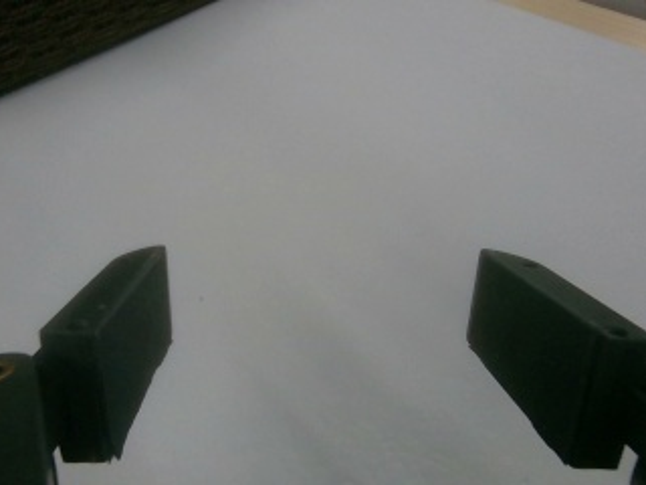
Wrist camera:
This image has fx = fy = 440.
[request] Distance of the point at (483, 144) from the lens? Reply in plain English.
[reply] The depth of the point at (483, 144) is 0.290 m.
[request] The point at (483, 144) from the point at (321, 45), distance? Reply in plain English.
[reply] The segment joining the point at (483, 144) and the point at (321, 45) has a length of 0.159 m.
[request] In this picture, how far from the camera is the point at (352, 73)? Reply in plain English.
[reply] The point at (352, 73) lies at roughly 0.335 m from the camera.
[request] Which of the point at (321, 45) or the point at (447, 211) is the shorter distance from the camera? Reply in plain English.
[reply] In the depth comparison of the point at (321, 45) and the point at (447, 211), the closer one is the point at (447, 211).
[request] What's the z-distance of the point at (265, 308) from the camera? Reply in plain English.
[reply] The camera sees the point at (265, 308) at a depth of 0.215 m.
